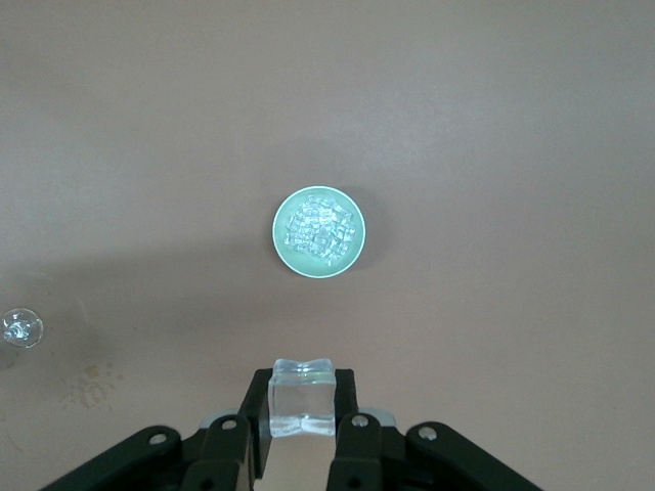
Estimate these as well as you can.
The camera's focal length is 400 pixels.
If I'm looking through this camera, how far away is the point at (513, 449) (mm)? 678 millimetres or so.
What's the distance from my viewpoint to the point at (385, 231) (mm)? It's about 619 millimetres away.
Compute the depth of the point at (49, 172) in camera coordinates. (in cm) I'd say 61.4 centimetres.
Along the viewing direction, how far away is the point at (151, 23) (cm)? Somewhere near 57.5 centimetres.
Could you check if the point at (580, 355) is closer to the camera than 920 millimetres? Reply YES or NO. YES
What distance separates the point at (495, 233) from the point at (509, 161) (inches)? Looks like 4.4 inches.
